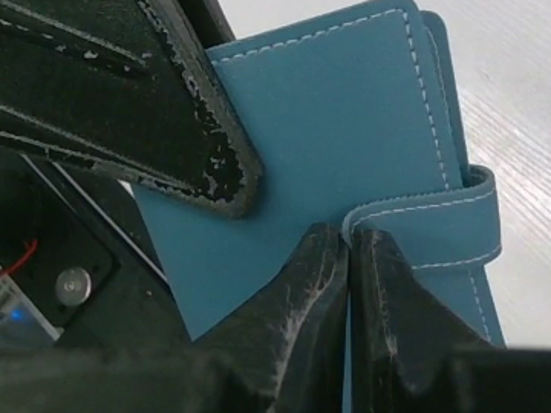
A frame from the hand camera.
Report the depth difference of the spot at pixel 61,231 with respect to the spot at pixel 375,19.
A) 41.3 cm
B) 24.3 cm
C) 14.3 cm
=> A
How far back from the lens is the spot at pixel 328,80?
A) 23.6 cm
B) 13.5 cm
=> B
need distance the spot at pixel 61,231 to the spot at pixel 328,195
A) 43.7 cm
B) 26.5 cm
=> A
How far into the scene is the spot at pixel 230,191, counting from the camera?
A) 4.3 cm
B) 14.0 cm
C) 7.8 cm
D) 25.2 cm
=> B
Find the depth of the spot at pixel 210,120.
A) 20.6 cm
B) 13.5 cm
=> B
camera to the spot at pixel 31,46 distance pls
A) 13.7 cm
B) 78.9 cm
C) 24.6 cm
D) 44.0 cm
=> A
